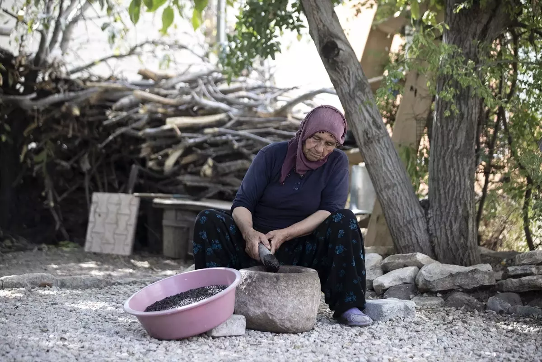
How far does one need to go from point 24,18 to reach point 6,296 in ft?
12.2

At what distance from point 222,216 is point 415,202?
62.7 inches

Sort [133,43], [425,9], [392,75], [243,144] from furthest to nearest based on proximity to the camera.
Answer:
[133,43]
[243,144]
[425,9]
[392,75]

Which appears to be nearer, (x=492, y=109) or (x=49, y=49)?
(x=492, y=109)

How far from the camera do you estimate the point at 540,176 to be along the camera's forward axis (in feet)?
11.8

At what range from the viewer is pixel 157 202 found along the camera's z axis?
6.17 m

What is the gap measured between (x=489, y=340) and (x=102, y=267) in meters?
3.89

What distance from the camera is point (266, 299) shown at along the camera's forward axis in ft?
9.32

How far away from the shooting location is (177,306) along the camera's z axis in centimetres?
279

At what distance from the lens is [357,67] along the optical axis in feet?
13.3

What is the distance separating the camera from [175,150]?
20.6ft

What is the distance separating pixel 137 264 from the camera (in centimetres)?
603

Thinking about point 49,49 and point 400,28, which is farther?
point 49,49

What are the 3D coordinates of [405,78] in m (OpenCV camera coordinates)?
(1.20, -0.91, 5.12)

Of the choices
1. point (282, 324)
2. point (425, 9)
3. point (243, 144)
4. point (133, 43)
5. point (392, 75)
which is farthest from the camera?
point (133, 43)

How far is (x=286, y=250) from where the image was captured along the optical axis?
3273 mm

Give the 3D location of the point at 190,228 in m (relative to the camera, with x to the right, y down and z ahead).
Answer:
(-0.85, 0.50, 6.06)

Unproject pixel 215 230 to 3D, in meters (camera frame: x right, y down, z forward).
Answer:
(-0.30, 0.27, 3.15)

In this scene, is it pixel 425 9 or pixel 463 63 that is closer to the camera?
pixel 463 63

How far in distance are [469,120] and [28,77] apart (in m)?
5.20

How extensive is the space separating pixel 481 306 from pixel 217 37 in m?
6.55

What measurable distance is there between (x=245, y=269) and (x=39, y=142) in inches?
194

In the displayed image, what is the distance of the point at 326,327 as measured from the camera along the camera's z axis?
305 centimetres
